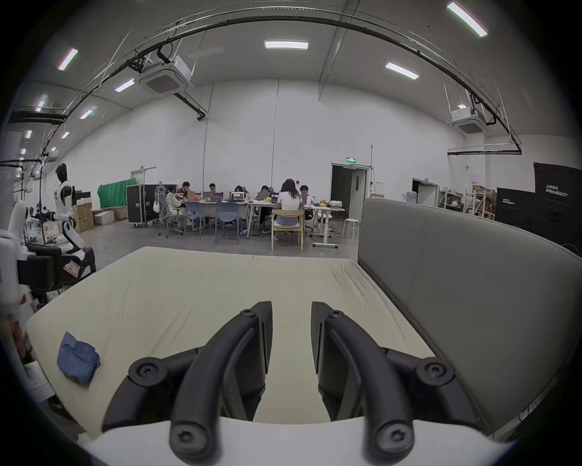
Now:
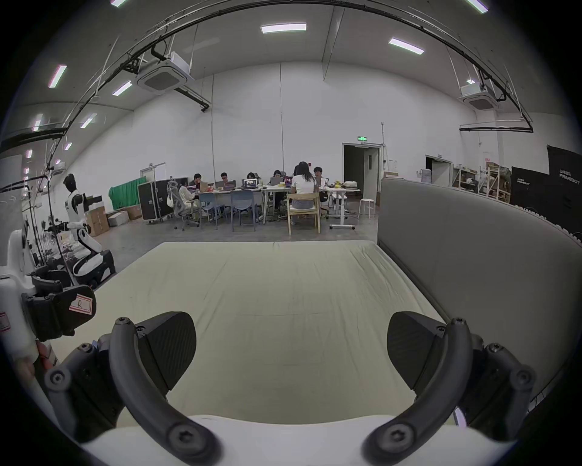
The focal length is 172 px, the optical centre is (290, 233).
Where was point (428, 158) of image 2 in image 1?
[415, 181]
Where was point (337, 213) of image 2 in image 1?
[321, 232]
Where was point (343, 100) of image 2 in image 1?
[335, 121]
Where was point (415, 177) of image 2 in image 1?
[400, 199]
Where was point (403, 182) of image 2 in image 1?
[386, 201]
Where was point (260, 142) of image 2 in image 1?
[251, 156]
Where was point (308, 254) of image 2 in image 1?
[287, 268]
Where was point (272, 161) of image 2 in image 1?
[260, 177]
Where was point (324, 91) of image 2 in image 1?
[318, 111]
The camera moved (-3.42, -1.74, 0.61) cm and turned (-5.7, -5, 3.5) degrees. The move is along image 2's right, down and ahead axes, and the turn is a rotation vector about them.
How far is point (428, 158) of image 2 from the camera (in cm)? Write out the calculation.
Same point in image 1: (415, 181)
Lens distortion: too large to triangulate
Depth ~ 544.7 cm
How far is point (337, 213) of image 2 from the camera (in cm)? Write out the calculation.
Same point in image 1: (321, 232)
Lens distortion: small
Corrected for the turn = (321, 232) rotated by (5.7, 5, -3.5) degrees = (336, 212)
Parallax in x = 336 - 337 = -1 px, too small to triangulate
Depth ~ 425.1 cm
